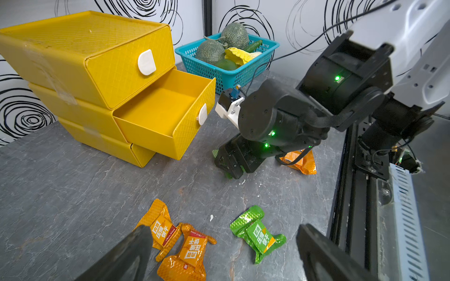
### how far till the fingertips are even with the drawer at (157, 121)
~259 mm

### to reach the drawer at (157, 121) do the jaws go right?
No

